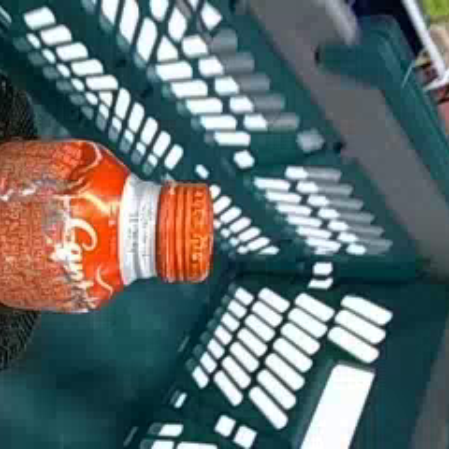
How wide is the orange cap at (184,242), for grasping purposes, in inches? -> Roughly 0.8in
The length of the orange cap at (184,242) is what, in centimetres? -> Roughly 3.5cm
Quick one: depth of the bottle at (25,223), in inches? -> Roughly 5.3in
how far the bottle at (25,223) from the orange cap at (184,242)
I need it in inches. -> Roughly 2.1in
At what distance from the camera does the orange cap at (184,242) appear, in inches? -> Roughly 5.6in
